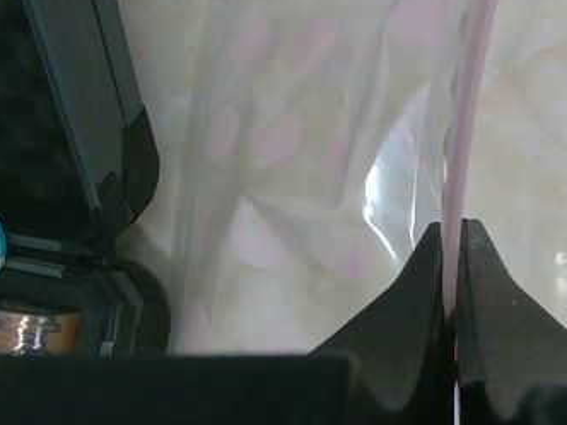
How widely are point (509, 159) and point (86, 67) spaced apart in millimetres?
169

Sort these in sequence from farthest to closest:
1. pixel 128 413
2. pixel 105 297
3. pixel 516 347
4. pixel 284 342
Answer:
pixel 284 342
pixel 105 297
pixel 516 347
pixel 128 413

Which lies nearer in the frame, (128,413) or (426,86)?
(128,413)

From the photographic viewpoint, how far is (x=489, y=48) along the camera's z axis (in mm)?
310

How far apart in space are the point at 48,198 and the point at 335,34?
13.9 centimetres

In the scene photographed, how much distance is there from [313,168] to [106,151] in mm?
93

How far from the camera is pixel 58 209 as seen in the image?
1.072ft

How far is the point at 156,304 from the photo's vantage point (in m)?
0.341

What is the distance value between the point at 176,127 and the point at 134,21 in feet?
0.188

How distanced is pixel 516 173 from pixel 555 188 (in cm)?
1.8

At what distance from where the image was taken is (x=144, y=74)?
0.372 meters

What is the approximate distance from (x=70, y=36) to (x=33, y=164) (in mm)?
80

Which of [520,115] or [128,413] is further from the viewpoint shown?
[520,115]

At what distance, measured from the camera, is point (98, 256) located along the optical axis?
0.324m

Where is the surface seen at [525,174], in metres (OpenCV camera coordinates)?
(0.104, -0.015, 0.306)

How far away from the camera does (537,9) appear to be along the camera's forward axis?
11.91 inches

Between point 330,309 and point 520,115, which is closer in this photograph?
point 520,115

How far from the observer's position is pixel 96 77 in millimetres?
276

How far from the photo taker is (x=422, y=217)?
12.64 inches

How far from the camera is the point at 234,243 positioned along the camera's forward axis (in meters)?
0.355

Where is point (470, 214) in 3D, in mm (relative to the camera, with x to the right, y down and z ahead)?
(81, 1, 314)

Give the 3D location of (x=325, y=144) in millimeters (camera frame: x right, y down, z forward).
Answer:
(20, -31, 340)

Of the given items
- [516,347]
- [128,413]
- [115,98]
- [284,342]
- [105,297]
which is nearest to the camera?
[128,413]
